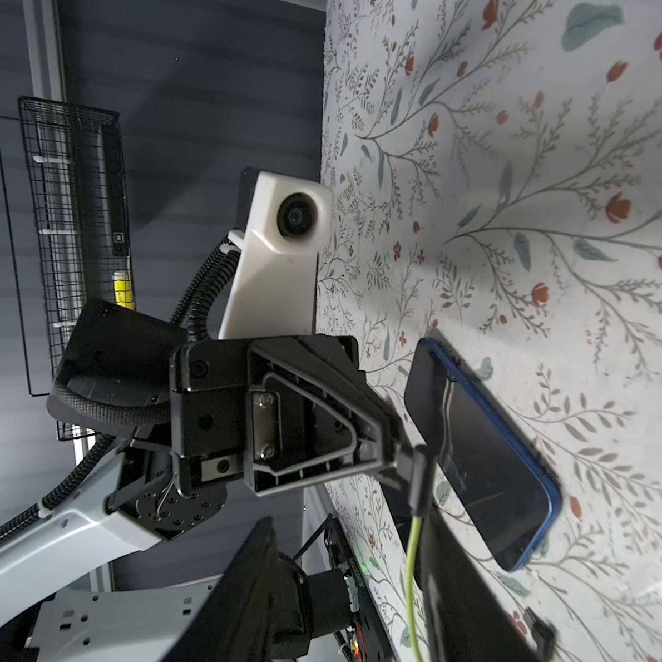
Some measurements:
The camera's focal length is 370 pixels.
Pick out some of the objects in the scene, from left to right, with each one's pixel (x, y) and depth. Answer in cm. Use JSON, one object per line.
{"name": "black wire basket", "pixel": [74, 163], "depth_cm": 51.0}
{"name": "yellow bottle", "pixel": [123, 292], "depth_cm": 45.7}
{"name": "blue smartphone", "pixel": [510, 499], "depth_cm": 21.5}

